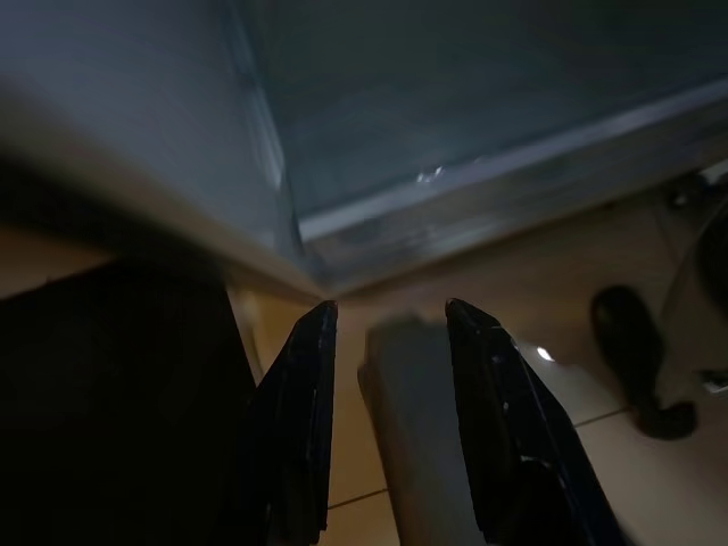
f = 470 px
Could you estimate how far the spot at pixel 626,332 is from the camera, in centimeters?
Approx. 56.8 centimeters.
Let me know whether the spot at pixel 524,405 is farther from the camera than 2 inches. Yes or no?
Yes.
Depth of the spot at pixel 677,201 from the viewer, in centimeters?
Approx. 56.1 centimeters.
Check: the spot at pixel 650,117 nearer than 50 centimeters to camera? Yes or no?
Yes.
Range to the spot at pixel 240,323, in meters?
Approx. 0.581 meters.
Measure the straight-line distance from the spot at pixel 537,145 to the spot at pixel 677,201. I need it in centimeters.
Approx. 39.0 centimeters.
